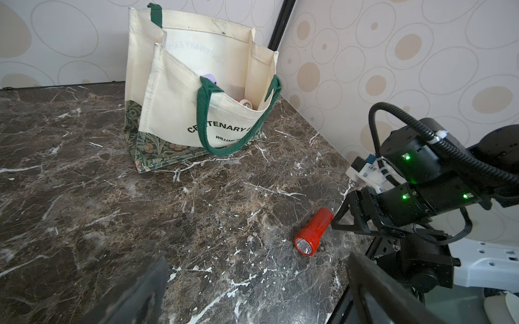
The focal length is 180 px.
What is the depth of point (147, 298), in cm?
7.9
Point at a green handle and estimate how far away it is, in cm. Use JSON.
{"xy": [208, 88], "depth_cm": 24.6}
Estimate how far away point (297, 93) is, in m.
0.792
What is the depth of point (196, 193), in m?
0.383
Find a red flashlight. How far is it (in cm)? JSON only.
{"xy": [307, 239], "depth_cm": 36.1}
